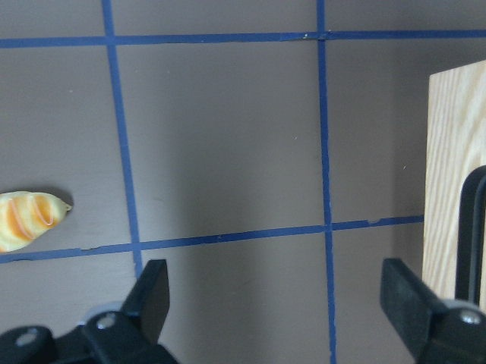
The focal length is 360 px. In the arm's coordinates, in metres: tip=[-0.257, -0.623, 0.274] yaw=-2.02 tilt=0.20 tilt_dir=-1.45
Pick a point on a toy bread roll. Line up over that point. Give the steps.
Toy bread roll: at (29, 214)
Going straight down, the gripper lands at: (226, 190)
Offset right in the image ≈ -0.211 m
Offset up in the image ≈ -0.015 m
Image right, in the arm's axes = (cos(yaw), sin(yaw)) = (cos(-2.02), sin(-2.02)) = (-0.434, -0.901)
Image up, in the arm's axes = (-sin(yaw), cos(yaw)) = (0.901, -0.434)
Move = offset right * image right + offset up * image up = -0.211 * (-0.434, -0.901) + (-0.015) * (0.901, -0.434) = (0.078, 0.197) m
Goal = tip + move = (-0.257, -0.623) + (0.078, 0.197) = (-0.179, -0.426) m
Distance to move = sqrt(0.078^2 + 0.197^2) = 0.212 m
Lined up before the move (within 0.02 m)? 0.212 >= 0.02, so no
